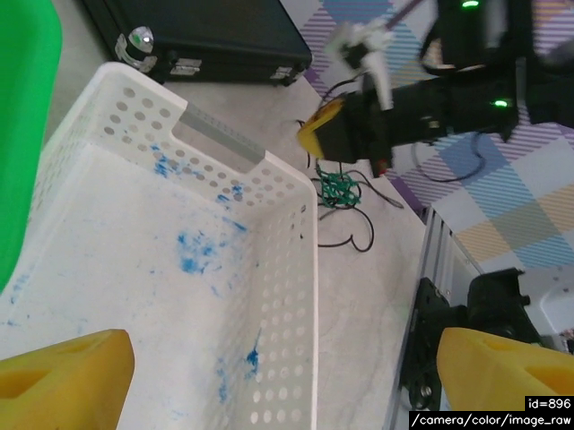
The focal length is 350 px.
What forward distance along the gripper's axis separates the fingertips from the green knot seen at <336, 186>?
Approximately 14.4 inches
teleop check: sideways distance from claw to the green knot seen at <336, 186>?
Right: 2.8 inches
